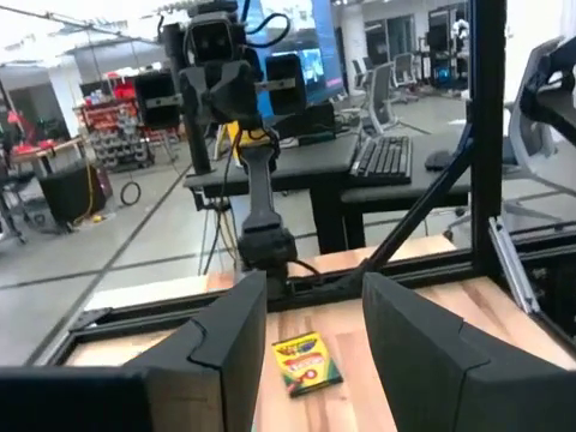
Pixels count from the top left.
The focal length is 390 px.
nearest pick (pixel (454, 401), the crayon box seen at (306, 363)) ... Pixel (454, 401).
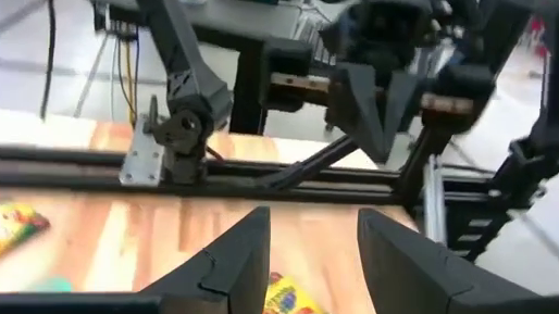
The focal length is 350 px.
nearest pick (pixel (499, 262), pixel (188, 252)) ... Pixel (188, 252).
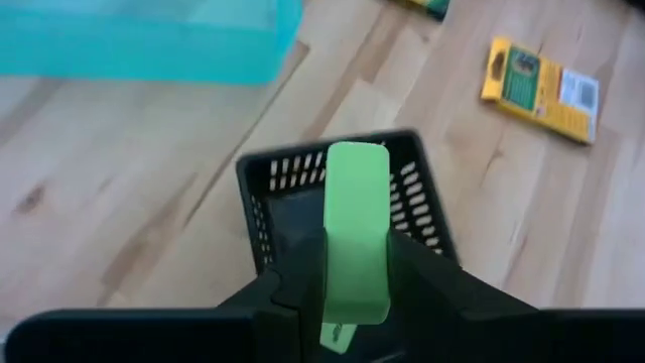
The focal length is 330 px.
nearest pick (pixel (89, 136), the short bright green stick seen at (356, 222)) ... The short bright green stick seen at (356, 222).
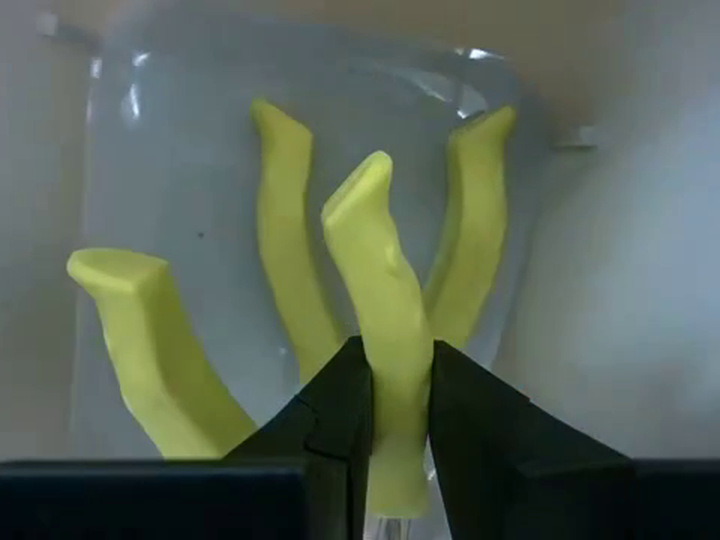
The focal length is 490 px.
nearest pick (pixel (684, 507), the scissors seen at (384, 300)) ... Pixel (684, 507).
